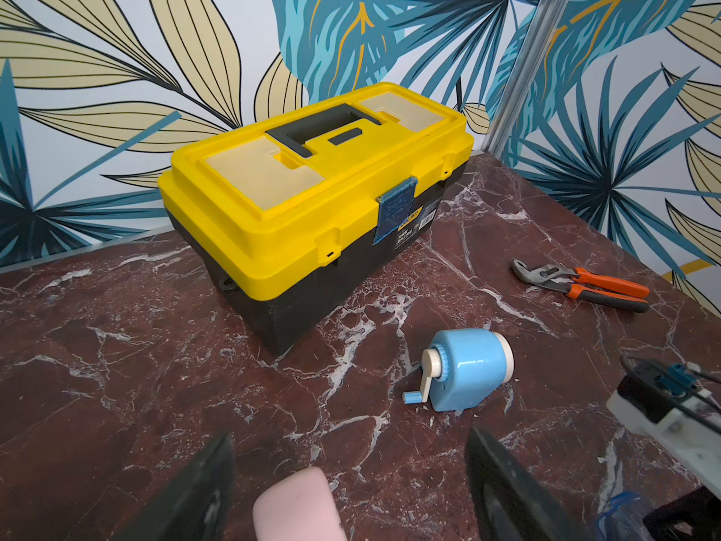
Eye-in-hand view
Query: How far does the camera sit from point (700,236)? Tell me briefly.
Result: Point (700,236) sits 0.519 metres from the camera.
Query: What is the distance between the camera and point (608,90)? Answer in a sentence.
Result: From the viewpoint of this photo, point (608,90) is 0.563 metres away.
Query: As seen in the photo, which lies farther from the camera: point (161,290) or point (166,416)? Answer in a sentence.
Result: Out of point (161,290) and point (166,416), the one further from the camera is point (161,290).
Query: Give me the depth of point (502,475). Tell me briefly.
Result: Point (502,475) has a depth from the camera of 0.075 metres.
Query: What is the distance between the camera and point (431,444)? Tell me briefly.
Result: From the lens, point (431,444) is about 0.317 metres away.
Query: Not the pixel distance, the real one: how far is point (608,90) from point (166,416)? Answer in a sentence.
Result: The vector from point (608,90) to point (166,416) has a length of 0.827 metres.
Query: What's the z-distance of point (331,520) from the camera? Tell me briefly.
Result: The scene depth at point (331,520) is 0.206 metres.
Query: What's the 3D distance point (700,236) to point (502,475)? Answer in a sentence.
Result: A straight line from point (700,236) to point (502,475) would be 0.696 metres long.
